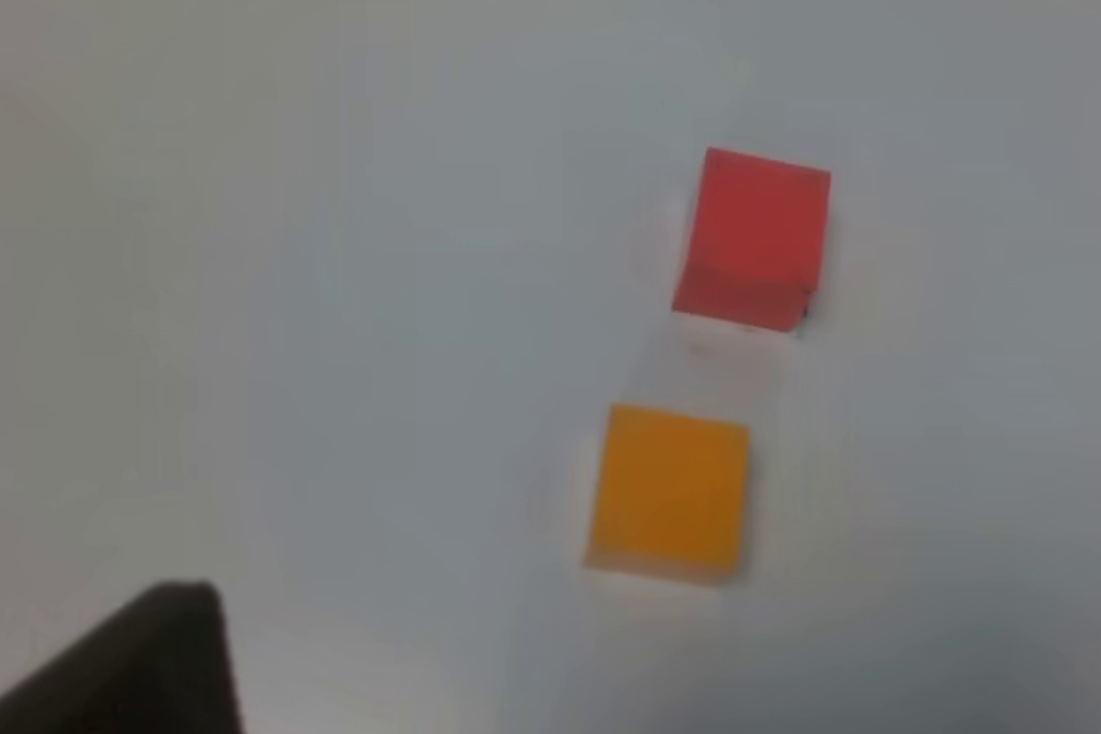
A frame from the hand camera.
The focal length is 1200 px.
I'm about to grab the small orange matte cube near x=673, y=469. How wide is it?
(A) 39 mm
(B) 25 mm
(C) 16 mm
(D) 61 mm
A
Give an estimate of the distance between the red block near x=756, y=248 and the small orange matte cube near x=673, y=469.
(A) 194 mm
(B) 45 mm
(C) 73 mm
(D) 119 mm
C
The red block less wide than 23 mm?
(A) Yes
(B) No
B
